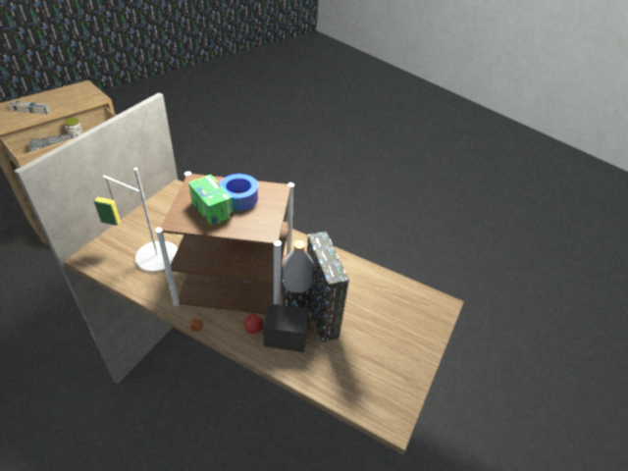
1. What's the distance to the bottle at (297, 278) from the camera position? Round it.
130 cm
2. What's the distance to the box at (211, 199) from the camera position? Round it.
125 cm
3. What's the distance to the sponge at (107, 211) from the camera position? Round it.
149 cm
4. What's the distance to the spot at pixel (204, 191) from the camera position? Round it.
128 cm
